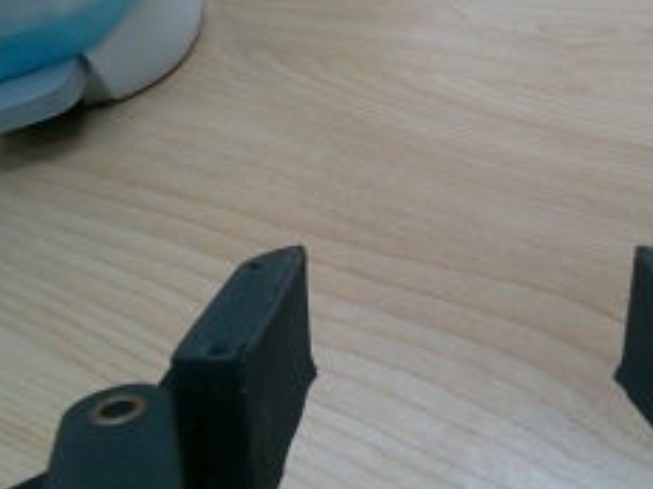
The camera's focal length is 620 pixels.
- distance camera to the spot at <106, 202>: 27.1 cm
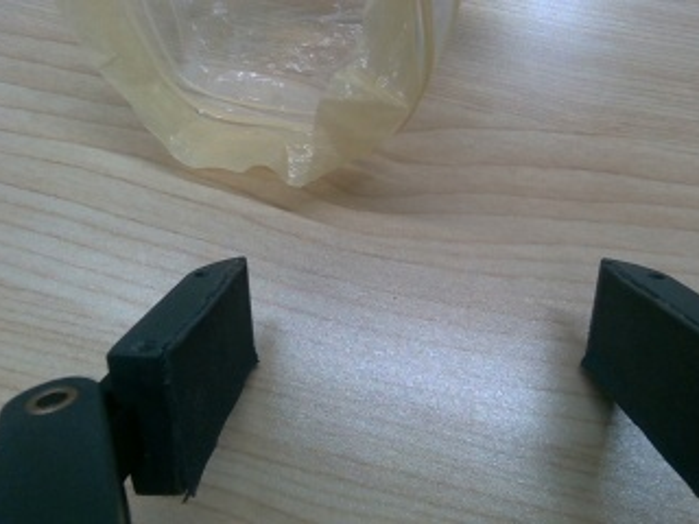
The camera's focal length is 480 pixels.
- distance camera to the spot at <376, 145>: 12.7 cm
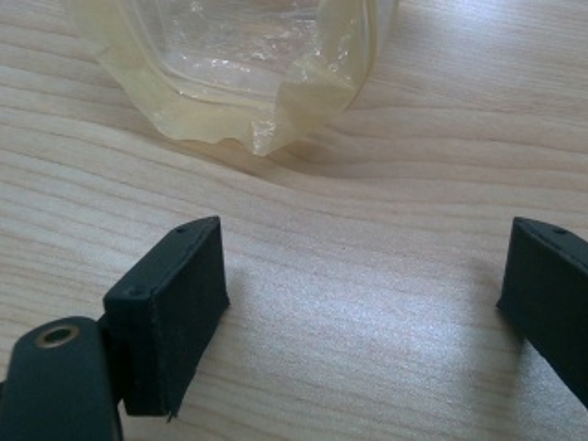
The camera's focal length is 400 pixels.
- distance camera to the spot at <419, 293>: 10.4 cm
